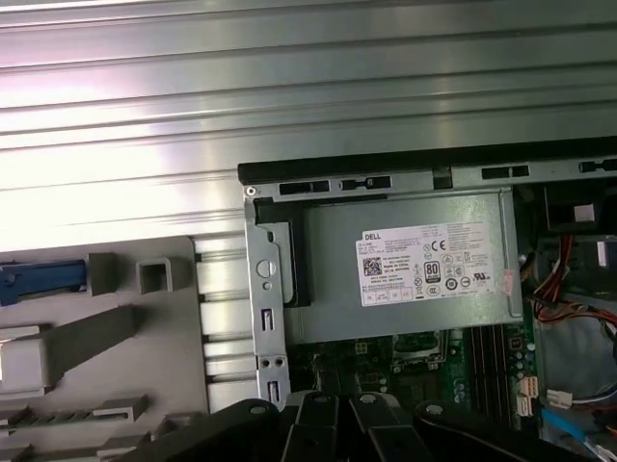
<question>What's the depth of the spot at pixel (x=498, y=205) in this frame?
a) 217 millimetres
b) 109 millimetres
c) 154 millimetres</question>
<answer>a</answer>
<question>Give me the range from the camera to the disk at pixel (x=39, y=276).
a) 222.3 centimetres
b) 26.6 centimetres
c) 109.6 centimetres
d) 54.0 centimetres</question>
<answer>b</answer>
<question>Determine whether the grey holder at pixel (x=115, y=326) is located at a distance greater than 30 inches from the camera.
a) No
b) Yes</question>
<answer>a</answer>
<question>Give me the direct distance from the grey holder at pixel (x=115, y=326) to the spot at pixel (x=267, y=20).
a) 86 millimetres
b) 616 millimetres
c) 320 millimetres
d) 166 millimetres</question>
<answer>c</answer>
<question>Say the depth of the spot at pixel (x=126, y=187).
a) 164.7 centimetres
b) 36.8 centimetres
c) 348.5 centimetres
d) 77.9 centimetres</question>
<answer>b</answer>
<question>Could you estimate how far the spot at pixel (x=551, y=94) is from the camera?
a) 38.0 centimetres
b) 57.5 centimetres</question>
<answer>a</answer>
